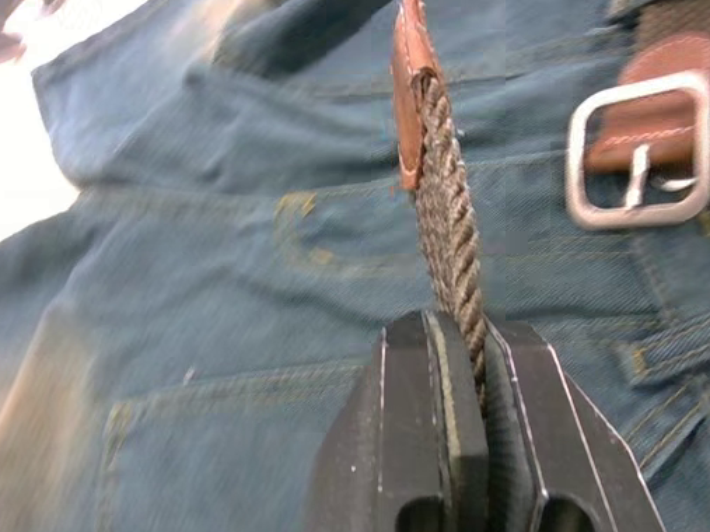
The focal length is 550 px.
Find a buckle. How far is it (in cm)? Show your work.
Pixel: (637, 214)
Opposite edges: (641, 81), (641, 226)
Apparent size = 226 − 81 = 145 px
Real size ≈ 4.7 cm
Distance = focal length × real size / apparent size = 550 × 4.7 / 145 = 17.8 cm
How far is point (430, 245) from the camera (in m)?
0.102
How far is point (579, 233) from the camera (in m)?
0.180
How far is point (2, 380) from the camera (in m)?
0.276
